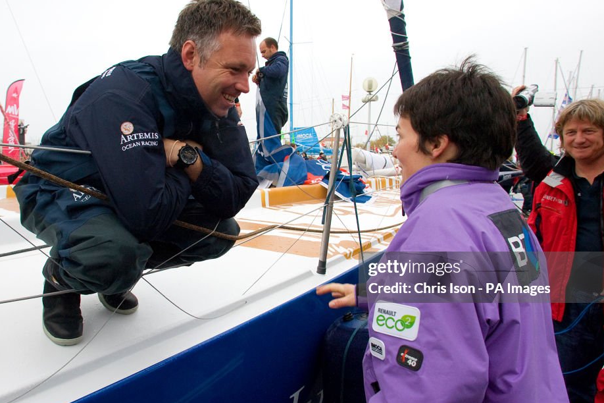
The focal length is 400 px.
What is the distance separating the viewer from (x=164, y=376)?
1200mm

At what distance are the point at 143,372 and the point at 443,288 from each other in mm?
870

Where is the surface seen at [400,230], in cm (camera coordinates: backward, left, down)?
(-98, -24, 7)

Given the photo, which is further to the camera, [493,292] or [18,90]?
[18,90]

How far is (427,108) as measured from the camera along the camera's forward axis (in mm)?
1027

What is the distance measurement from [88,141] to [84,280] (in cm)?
38

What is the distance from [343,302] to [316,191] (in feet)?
10.8

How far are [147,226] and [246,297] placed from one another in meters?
0.73

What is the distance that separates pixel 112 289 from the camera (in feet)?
3.65

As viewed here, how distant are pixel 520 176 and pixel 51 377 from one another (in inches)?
268

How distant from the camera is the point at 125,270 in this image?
1.09 meters

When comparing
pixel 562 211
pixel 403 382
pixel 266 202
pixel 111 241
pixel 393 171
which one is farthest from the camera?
pixel 393 171

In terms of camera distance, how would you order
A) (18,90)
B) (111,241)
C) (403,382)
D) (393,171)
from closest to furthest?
1. (403,382)
2. (111,241)
3. (393,171)
4. (18,90)

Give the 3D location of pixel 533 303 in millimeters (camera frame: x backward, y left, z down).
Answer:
(-959, -545, 241)

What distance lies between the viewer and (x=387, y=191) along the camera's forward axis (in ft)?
19.6

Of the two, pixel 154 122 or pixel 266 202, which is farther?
pixel 266 202

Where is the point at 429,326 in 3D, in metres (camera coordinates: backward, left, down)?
(-0.83, -0.26, 0.26)

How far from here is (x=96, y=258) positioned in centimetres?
103

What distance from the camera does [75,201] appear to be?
1132 millimetres

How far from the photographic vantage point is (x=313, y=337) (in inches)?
75.9

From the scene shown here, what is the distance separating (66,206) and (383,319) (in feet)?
2.99

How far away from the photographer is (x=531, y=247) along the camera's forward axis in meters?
1.07
